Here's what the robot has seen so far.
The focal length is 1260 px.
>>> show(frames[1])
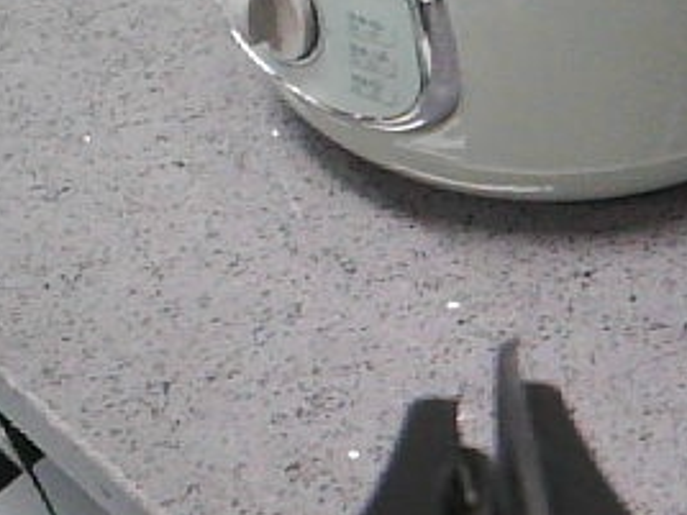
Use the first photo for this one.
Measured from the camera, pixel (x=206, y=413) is 40.4 centimetres away.
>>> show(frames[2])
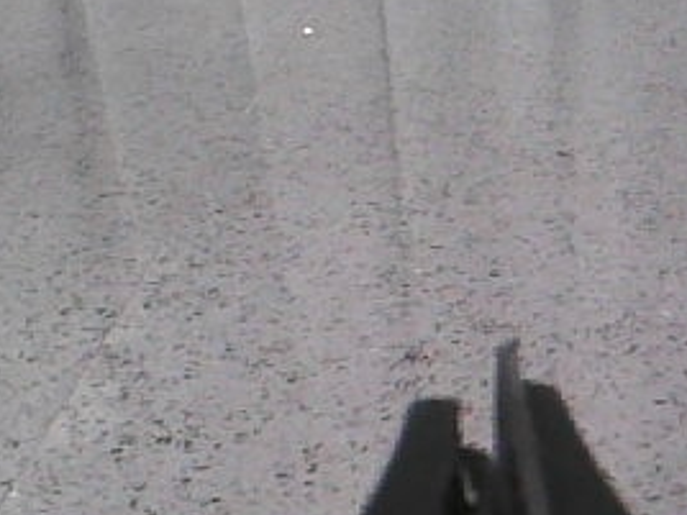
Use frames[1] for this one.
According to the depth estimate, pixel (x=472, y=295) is 42.1 centimetres from the camera.
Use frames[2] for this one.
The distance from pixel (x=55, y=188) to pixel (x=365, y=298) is 14.5 centimetres.
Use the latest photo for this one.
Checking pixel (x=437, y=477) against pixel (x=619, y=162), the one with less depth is pixel (x=437, y=477).
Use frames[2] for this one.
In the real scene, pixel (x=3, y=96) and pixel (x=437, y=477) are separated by 47.5 centimetres, point to point.
